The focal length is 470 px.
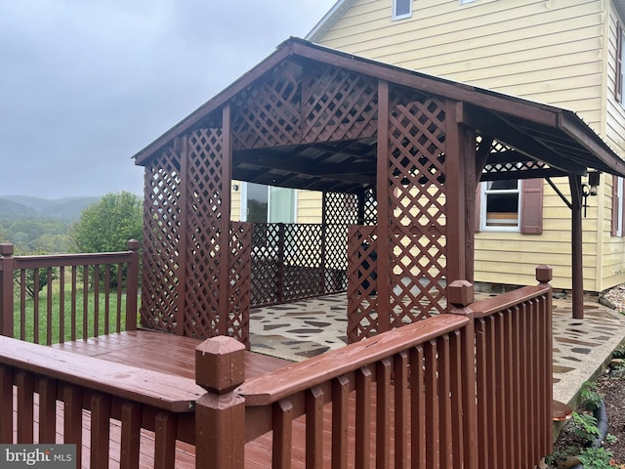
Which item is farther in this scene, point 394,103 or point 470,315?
point 394,103

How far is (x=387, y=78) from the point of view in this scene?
384cm

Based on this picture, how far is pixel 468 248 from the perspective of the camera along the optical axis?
3898 mm

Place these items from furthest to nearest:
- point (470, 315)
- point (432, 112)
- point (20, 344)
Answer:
point (432, 112)
point (470, 315)
point (20, 344)

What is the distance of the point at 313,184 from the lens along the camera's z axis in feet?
27.9

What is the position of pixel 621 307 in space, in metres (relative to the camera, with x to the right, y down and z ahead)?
(5.15, 1.21, 7.81)

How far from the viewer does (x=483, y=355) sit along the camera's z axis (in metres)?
2.13

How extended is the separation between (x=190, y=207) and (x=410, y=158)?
8.88 ft

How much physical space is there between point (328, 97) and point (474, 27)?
5.63 m

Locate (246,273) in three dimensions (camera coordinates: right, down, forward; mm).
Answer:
(-699, 409, 4969)

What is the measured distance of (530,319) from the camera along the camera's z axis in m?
2.75

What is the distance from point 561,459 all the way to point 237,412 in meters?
2.79

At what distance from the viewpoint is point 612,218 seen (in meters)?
8.12

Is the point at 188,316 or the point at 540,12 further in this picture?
the point at 540,12

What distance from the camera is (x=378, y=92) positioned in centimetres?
396

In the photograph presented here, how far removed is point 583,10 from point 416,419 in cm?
820

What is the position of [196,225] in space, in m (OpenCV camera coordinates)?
(-1.32, -0.11, 5.34)

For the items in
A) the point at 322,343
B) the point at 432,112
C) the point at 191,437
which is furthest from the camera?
the point at 322,343

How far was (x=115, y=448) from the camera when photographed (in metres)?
2.54

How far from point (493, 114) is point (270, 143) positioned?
214 centimetres

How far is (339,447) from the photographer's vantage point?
1227 mm

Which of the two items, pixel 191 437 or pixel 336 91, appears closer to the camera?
pixel 191 437

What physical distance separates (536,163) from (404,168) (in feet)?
11.0
